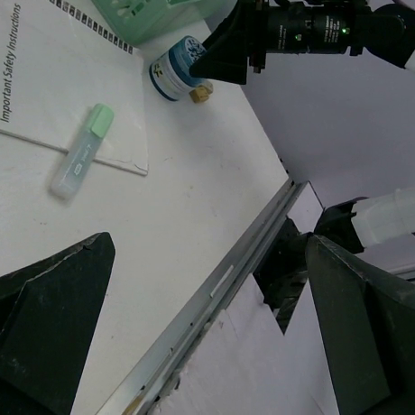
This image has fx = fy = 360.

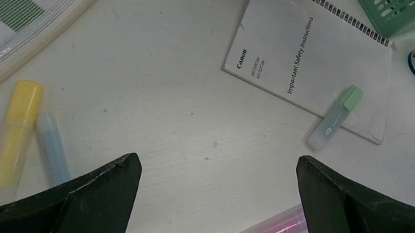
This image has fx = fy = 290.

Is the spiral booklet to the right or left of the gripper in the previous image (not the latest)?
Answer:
left
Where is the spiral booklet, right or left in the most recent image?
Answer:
right
